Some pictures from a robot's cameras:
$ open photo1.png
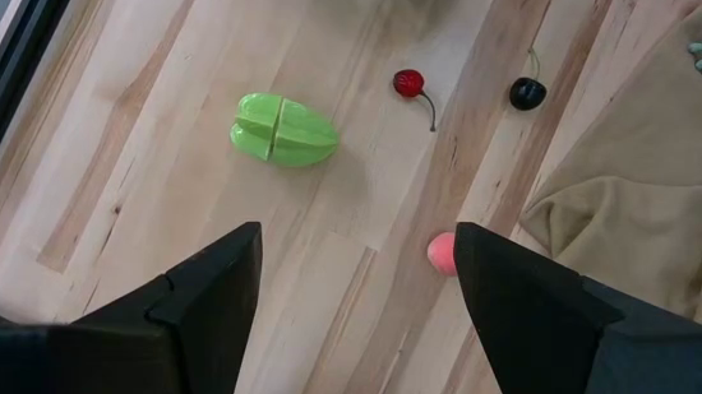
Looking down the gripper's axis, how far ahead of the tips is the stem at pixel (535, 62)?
244 millimetres.
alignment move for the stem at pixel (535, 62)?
154 millimetres right / 26 millimetres up.
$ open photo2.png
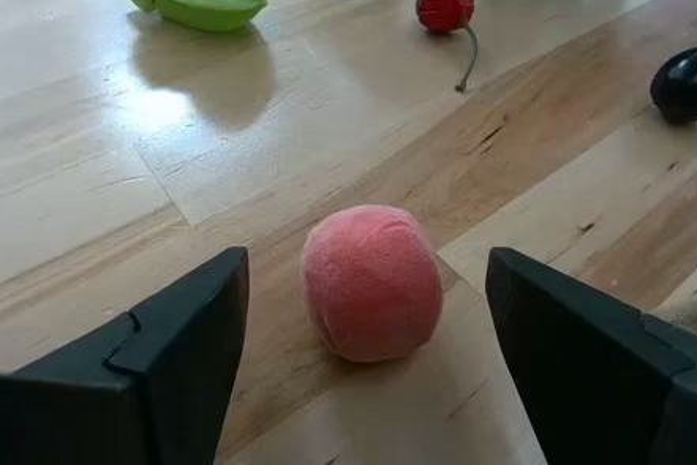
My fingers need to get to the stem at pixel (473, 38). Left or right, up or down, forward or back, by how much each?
44 millimetres right / 41 millimetres up / 109 millimetres forward.
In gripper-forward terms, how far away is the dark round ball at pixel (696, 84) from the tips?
68 millimetres.
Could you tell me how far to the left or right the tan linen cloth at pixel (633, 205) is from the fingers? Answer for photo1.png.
218 millimetres right.
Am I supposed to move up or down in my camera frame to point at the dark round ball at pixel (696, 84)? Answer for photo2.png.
Up.
